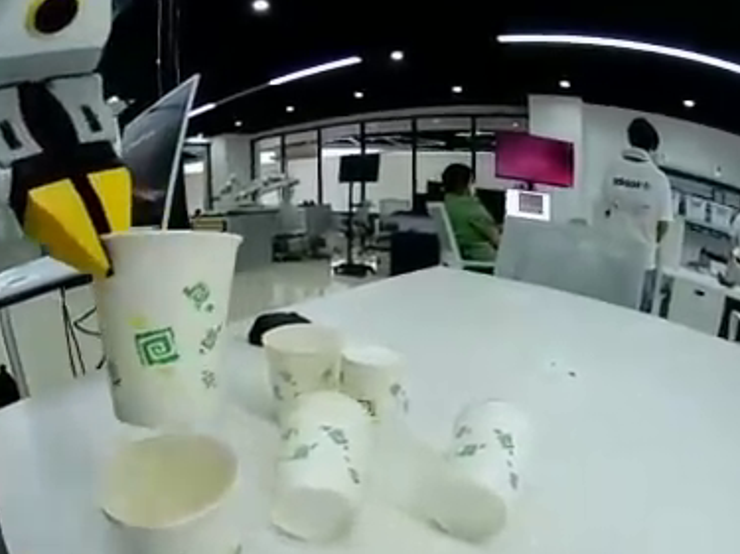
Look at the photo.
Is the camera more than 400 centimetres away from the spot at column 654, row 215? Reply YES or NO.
NO
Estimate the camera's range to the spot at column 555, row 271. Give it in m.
about 1.072 metres
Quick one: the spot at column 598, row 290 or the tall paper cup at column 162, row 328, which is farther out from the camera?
the spot at column 598, row 290
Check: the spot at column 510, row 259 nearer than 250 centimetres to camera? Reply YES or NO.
YES
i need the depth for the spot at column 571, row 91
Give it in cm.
about 425.0 centimetres
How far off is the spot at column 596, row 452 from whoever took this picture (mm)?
about 338 millimetres
